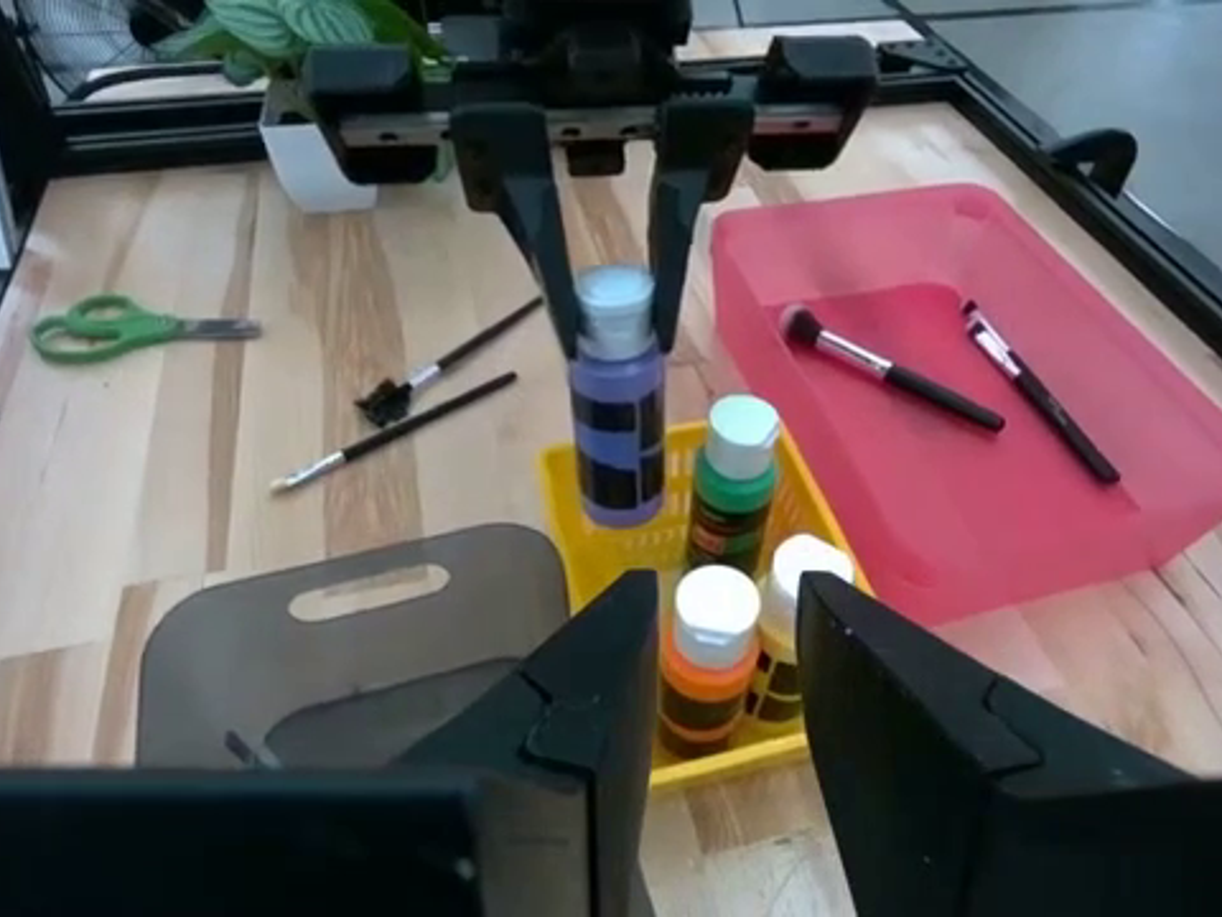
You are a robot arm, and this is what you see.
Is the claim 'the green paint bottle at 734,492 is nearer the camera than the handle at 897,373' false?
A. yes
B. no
B.
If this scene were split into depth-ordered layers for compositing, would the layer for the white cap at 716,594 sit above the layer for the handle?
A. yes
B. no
A.
